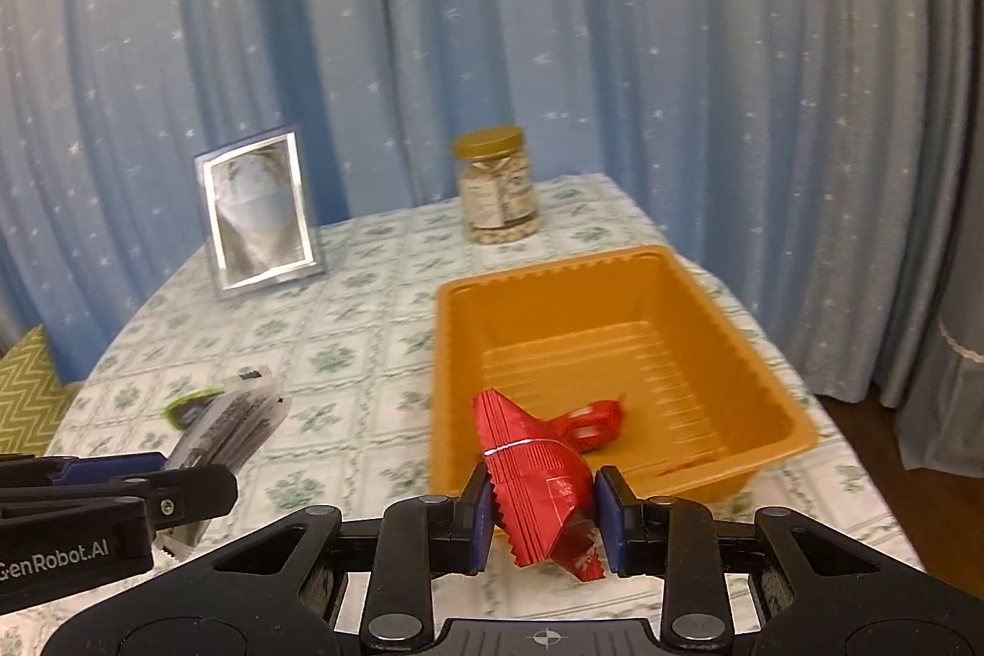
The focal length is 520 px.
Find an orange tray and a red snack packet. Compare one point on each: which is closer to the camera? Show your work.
Orange tray: pixel (565, 335), depth ≈ 48.1 cm
Red snack packet: pixel (591, 425), depth ≈ 34.6 cm
Compare the depths: 34.6 < 48.1
Answer: red snack packet
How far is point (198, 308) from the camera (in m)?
0.64
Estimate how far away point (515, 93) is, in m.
0.82
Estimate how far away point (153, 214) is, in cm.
80.7
